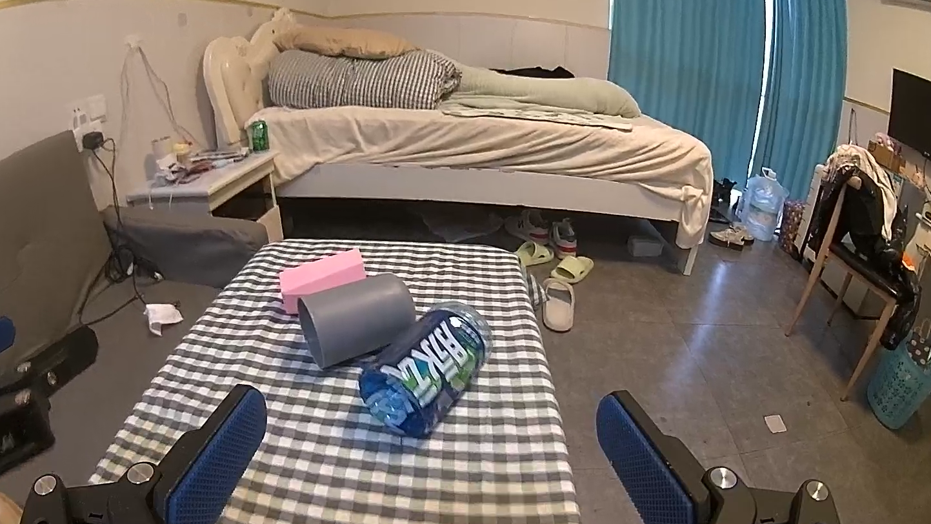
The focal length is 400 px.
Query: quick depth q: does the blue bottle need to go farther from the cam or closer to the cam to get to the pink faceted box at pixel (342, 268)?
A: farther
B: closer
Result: A
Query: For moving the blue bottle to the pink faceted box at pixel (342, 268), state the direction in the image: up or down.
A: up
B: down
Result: A
